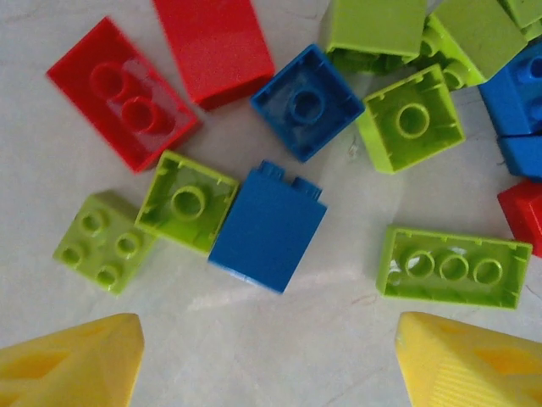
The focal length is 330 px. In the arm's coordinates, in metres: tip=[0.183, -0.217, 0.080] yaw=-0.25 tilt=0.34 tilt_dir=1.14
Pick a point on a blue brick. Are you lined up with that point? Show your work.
Blue brick: at (267, 224)
Where the gripper would land: (262, 286)
Gap right in the image ≈ 0.002 m
Gap up in the image ≈ 0.024 m
Image right, in the arm's axes = (cos(yaw), sin(yaw)) = (cos(-0.25), sin(-0.25)) = (0.969, -0.247)
Image up, in the arm's axes = (-sin(yaw), cos(yaw)) = (0.247, 0.969)
Move = gap right · image right + gap up · image up = 0.002 · (0.969, -0.247) + 0.024 · (0.247, 0.969) = (0.008, 0.023) m
Target = tip + move = (0.183, -0.217) + (0.008, 0.023) = (0.191, -0.194) m
Distance to move = √(0.008² + 0.023²) = 0.024 m
Lined up (within 0.02 m)? 0.024 ≥ 0.02, so no
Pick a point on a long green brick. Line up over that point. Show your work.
Long green brick: at (453, 267)
Where the gripper would land: (262, 286)
Gap right in the image ≈ 0.089 m
Gap up in the image ≈ -0.001 m
Image right, in the arm's axes = (cos(yaw), sin(yaw)) = (cos(-0.25), sin(-0.25)) = (0.969, -0.247)
Image up, in the arm's axes = (-sin(yaw), cos(yaw)) = (0.247, 0.969)
Move = gap right · image right + gap up · image up = 0.089 · (0.969, -0.247) + (-0.001) · (0.247, 0.969) = (0.086, -0.023) m
Target = tip + move = (0.183, -0.217) + (0.086, -0.023) = (0.269, -0.240) m
Distance to move = √(0.086² + (-0.023)²) = 0.089 m
Lined up to begin with (within 0.02 m)? 0.089 ≥ 0.02, so no
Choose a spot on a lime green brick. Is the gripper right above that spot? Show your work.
Lime green brick: at (187, 201)
Where the gripper would land: (262, 286)
Gap right in the image ≈ -0.030 m
Gap up in the image ≈ 0.032 m
Image right, in the arm's axes = (cos(yaw), sin(yaw)) = (cos(-0.25), sin(-0.25)) = (0.969, -0.247)
Image up, in the arm's axes = (-sin(yaw), cos(yaw)) = (0.247, 0.969)
Move = gap right · image right + gap up · image up = -0.030 · (0.969, -0.247) + 0.032 · (0.247, 0.969) = (-0.021, 0.038) m
Target = tip + move = (0.183, -0.217) + (-0.021, 0.038) = (0.162, -0.179) m
Distance to move = √((-0.021)² + 0.038²) = 0.043 m
Lined up (within 0.02 m)? 0.043 ≥ 0.02, so no
